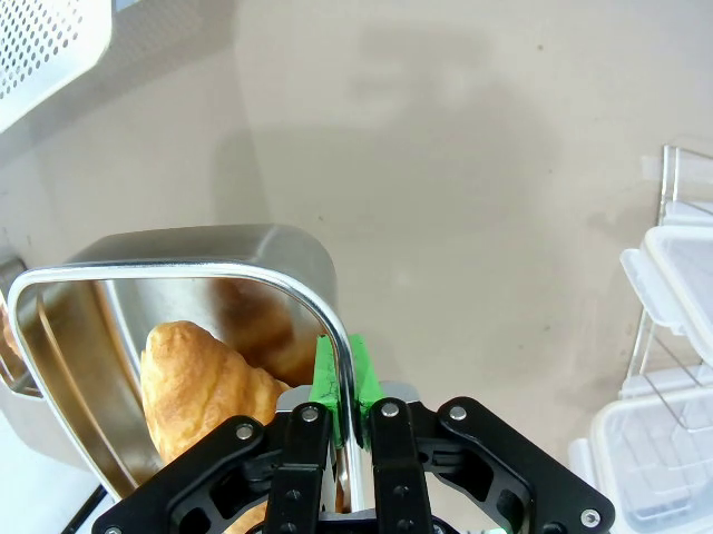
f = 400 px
Taking depth into account, the point at (145, 39) and the point at (265, 190) are 7 inches apart.
Comparing the point at (537, 20) and the point at (166, 31), the more distant object is the point at (166, 31).
The point at (556, 298) sits 11 inches from the camera.
As the crow flies, the point at (469, 426) to the point at (166, 31) is 13 inches.
In this image, the depth of the point at (658, 414) is roughly 11 inches.
distance from the point at (658, 414) to the point at (537, 20) is roughly 13 inches
